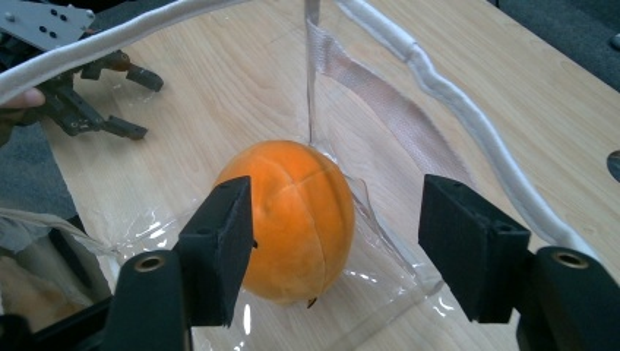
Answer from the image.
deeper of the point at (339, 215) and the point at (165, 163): the point at (165, 163)
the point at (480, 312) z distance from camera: 7.5 cm
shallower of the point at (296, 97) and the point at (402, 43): the point at (402, 43)
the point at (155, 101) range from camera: 39.4 cm
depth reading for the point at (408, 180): 34.5 cm
